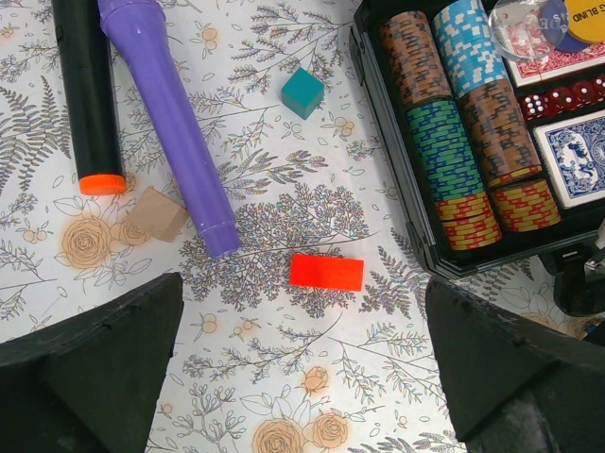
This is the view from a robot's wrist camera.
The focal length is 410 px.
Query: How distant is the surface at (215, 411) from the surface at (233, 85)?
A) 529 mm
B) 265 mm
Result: B
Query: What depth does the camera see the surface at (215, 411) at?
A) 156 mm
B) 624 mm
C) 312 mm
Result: C
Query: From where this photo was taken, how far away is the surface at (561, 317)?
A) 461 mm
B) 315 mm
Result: B
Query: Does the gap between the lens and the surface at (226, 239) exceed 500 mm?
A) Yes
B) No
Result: B
